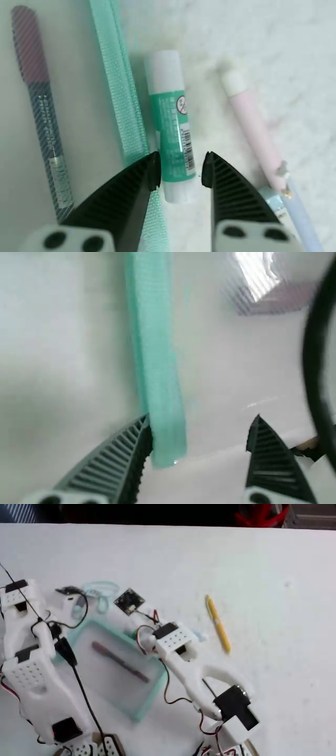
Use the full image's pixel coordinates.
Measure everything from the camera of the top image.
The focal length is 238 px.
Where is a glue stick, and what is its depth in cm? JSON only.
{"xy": [171, 120], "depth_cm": 13.8}
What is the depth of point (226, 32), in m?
0.155
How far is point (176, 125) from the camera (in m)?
0.138
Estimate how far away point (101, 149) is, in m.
0.154
